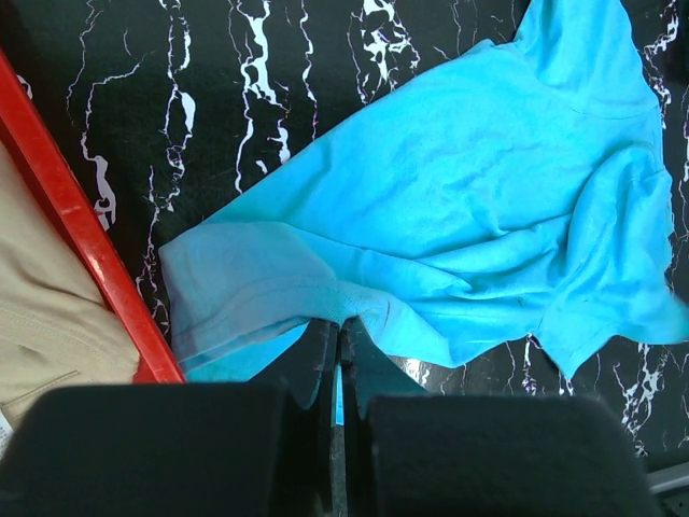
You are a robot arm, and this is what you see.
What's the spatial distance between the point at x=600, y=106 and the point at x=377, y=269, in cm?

Just about 29.0 cm.

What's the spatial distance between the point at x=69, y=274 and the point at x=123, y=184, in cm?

Just about 7.0 cm.

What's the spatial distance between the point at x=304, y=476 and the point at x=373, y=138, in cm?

Just about 31.1 cm.

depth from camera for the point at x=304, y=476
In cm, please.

Estimated at 5.9 cm.

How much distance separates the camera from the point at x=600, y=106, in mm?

416 mm from the camera.

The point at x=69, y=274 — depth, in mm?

Approximately 257 mm.

